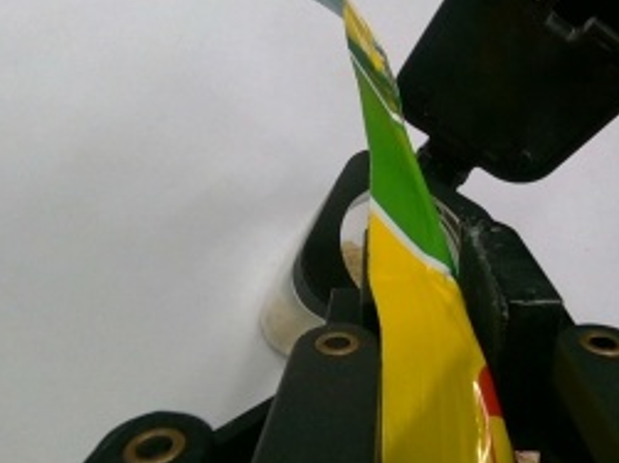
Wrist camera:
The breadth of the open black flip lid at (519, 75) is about 7.2 centimetres.
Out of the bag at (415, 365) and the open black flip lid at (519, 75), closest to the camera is the bag.
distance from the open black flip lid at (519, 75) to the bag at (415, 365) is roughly 14.3 centimetres
